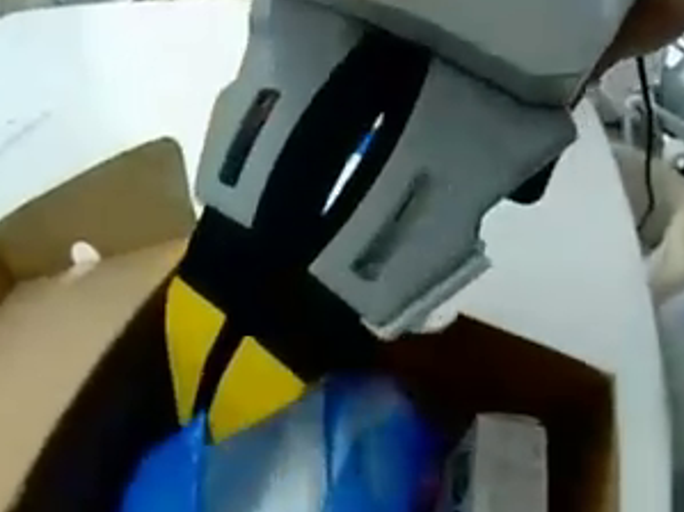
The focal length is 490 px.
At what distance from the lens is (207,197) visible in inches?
4.81

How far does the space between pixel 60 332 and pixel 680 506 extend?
13.24 inches

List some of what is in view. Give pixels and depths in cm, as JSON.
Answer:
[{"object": "blue tissue pack", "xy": [293, 494], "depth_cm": 11.8}]

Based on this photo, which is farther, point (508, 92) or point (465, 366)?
point (465, 366)

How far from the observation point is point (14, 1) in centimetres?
239.4

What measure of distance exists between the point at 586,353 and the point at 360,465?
0.205m

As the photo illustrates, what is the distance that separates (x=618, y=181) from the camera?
45.8cm

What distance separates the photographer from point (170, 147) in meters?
0.163

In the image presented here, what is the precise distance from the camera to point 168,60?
1.726ft

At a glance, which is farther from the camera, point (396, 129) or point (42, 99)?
point (42, 99)

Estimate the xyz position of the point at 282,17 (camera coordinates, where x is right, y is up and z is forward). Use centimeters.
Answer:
(-1.3, 5.9, 10.6)

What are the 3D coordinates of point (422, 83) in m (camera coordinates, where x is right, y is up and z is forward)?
(0.018, 0.039, 0.103)

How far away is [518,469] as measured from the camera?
0.454ft

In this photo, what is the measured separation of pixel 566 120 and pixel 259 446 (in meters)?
0.115

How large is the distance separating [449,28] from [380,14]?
0.019 metres

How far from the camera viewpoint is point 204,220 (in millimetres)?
123

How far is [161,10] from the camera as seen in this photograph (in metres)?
0.720

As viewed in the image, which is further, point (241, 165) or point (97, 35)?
point (97, 35)
